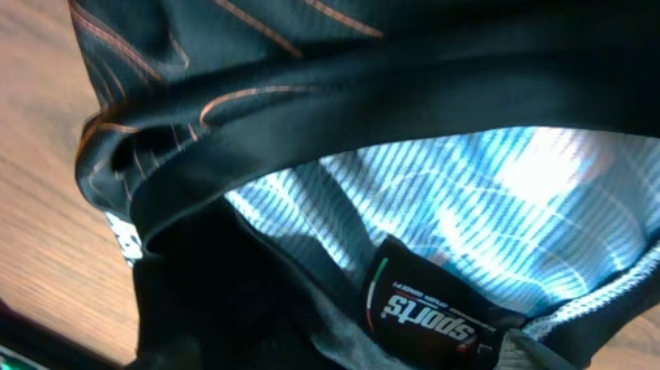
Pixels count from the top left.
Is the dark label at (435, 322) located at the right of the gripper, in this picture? yep
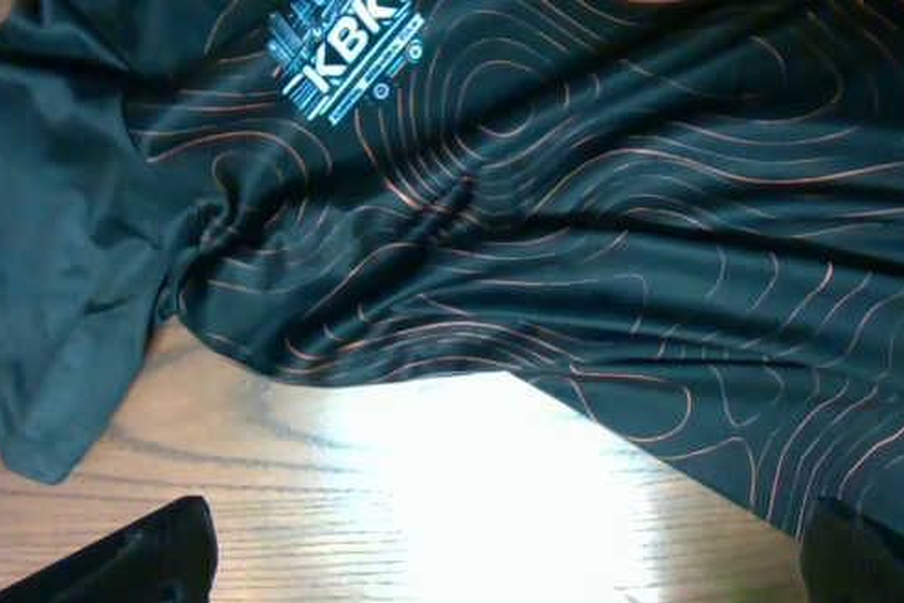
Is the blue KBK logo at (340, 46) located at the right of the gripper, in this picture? nope
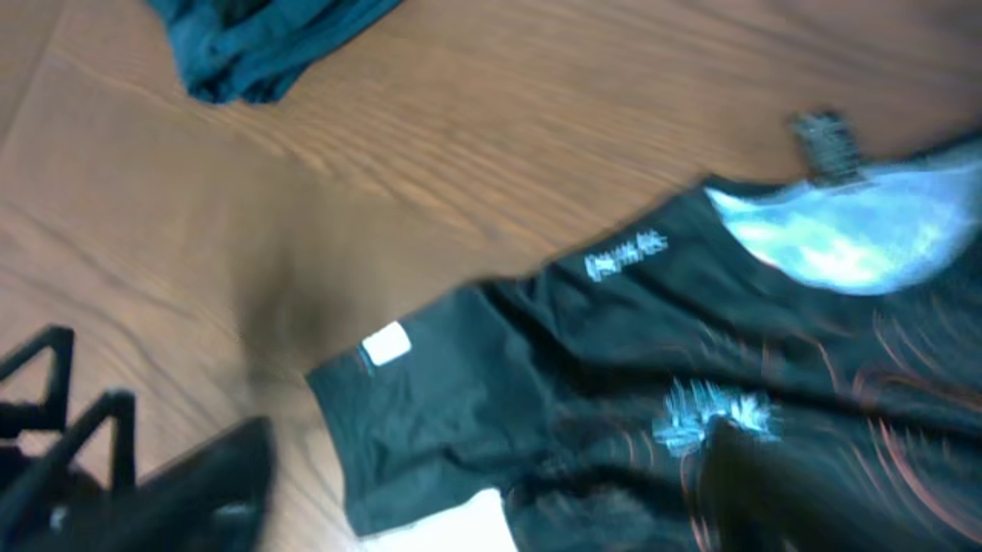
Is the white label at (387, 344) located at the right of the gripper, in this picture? nope
